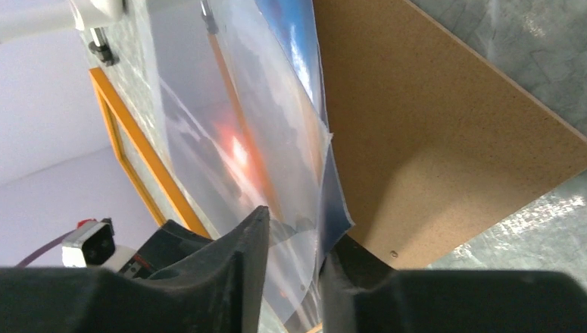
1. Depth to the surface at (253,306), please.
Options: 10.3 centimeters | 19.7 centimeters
10.3 centimeters
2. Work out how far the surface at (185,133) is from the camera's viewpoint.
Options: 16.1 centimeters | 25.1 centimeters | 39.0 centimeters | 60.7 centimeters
39.0 centimeters
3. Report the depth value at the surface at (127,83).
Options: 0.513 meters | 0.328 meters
0.513 meters
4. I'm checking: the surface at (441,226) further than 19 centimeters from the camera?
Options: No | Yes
No
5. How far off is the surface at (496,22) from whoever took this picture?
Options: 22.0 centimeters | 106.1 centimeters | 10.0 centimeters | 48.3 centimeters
10.0 centimeters
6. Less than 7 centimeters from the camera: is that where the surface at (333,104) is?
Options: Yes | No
No
